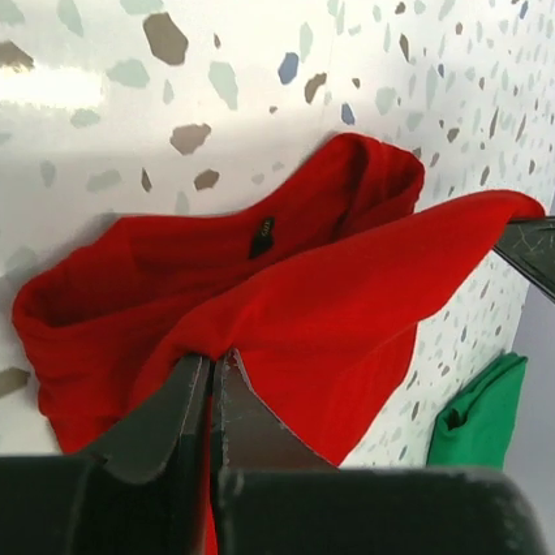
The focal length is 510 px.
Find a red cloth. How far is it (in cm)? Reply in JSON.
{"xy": [321, 313], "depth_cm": 17.2}
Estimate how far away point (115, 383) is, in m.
0.18
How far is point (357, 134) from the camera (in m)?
0.27
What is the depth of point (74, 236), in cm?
18.3
